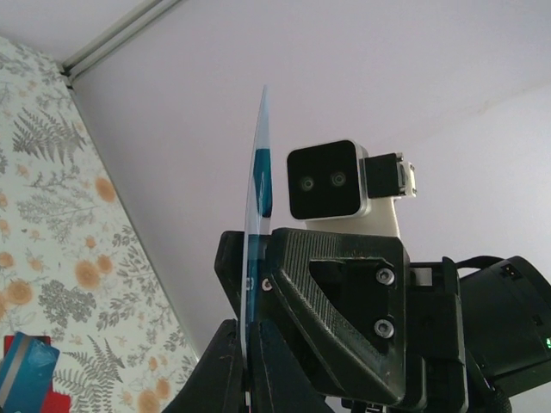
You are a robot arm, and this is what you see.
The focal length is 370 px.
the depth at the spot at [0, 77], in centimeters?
About 49.7 centimeters.
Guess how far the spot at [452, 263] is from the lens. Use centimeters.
About 17.4 centimeters.
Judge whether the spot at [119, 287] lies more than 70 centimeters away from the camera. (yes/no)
No.
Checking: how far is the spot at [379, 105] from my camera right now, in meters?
About 0.609 meters.
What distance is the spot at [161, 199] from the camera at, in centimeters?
About 69.7 centimeters.
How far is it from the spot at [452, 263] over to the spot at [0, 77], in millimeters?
About 612 millimeters.
